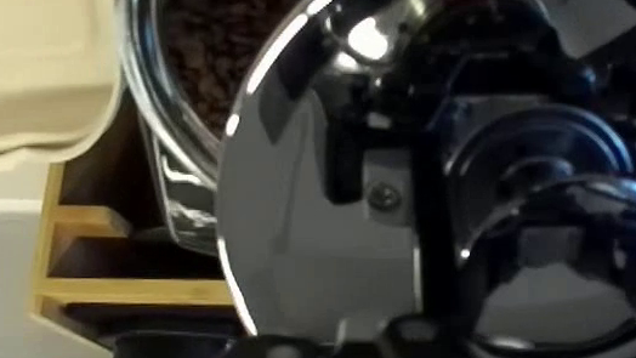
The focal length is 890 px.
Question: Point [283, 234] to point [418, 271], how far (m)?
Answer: About 0.04 m, straight-line.

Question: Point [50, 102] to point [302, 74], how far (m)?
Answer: About 0.21 m, straight-line.

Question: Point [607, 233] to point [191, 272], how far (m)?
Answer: About 0.31 m, straight-line.

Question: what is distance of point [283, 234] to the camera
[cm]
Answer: Maybe 18 cm.

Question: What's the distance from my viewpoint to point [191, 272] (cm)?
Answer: Roughly 43 cm.

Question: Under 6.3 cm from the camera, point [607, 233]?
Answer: no

